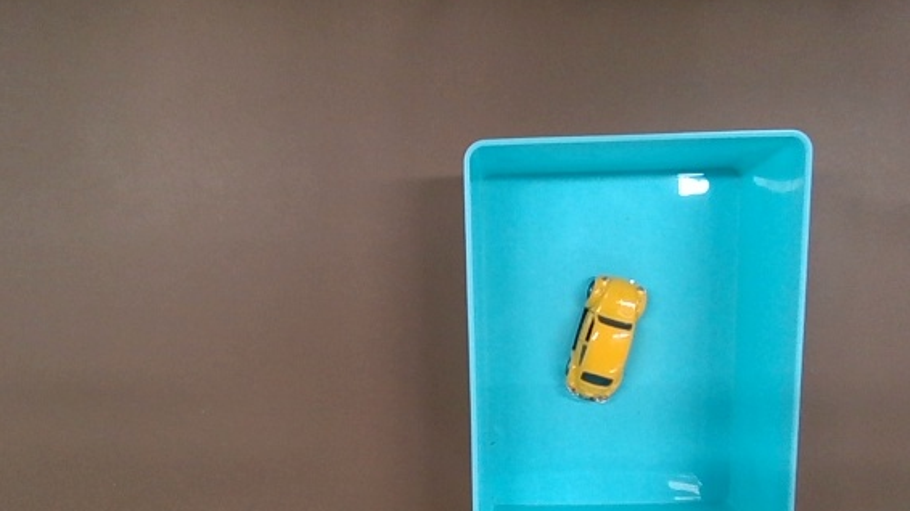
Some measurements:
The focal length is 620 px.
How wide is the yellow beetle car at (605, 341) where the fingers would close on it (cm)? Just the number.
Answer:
4.3
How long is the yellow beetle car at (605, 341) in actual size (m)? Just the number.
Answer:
0.107
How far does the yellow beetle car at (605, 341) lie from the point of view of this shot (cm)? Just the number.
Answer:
51.4
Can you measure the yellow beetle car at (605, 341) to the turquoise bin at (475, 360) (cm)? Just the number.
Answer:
12.5
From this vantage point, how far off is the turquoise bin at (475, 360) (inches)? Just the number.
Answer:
17.8
